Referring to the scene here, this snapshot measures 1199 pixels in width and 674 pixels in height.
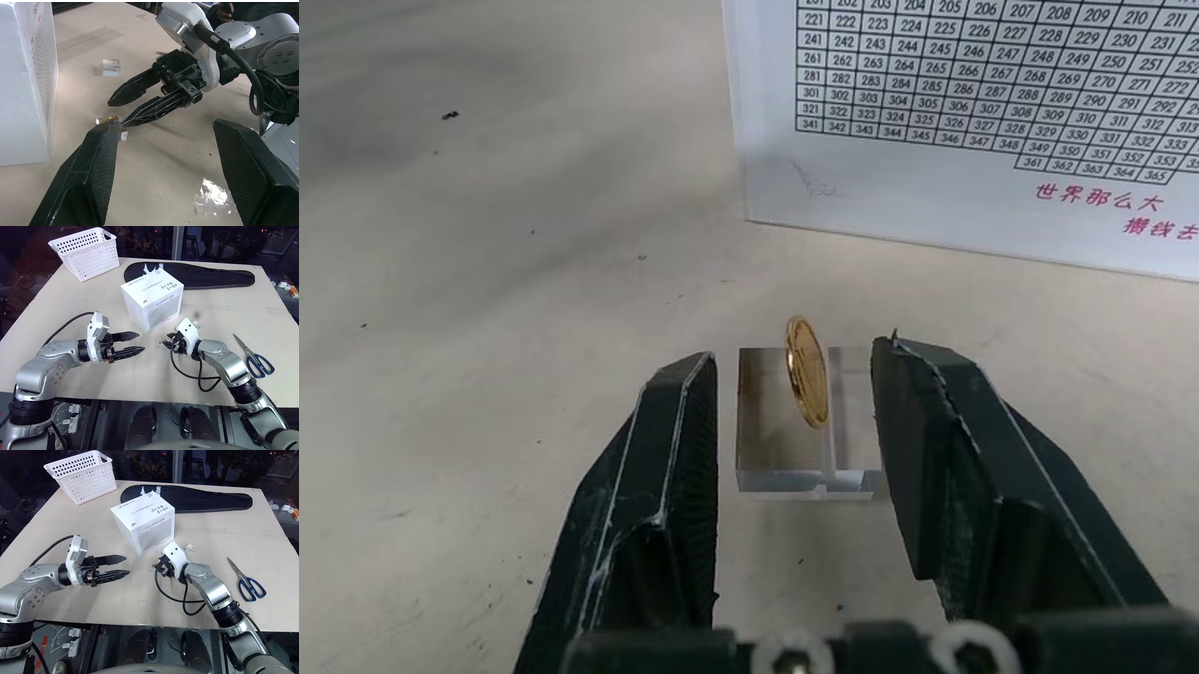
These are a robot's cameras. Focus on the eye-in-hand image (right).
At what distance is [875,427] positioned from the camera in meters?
0.118

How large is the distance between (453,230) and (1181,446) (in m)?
0.201

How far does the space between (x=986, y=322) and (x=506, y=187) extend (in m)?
0.150

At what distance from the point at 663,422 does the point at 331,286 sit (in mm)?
144

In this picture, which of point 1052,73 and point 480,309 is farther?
point 480,309

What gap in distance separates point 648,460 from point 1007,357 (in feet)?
0.358

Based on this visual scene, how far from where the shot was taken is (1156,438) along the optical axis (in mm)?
132

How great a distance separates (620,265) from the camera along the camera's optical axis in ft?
0.539

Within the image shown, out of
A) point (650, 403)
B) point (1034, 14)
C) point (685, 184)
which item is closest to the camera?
point (650, 403)

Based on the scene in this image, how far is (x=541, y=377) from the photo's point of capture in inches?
5.66

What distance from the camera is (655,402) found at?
0.076m

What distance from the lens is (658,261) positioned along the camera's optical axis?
0.165 meters

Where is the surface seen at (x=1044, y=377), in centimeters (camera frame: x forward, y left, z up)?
(14.2, -7.3, -1.0)

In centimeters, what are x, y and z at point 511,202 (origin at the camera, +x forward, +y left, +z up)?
(18.0, 7.5, 4.3)

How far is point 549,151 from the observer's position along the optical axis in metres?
0.193

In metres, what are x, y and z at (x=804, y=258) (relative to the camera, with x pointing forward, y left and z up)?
(0.165, -0.016, 0.022)

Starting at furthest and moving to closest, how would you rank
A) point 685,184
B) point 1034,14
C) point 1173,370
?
point 685,184, point 1173,370, point 1034,14

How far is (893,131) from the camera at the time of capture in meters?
0.139

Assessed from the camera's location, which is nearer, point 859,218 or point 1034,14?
point 1034,14

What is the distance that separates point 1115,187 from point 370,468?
7.38 inches

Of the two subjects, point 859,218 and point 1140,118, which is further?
point 859,218

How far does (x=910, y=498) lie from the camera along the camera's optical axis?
0.253ft

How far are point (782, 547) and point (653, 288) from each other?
0.255 feet
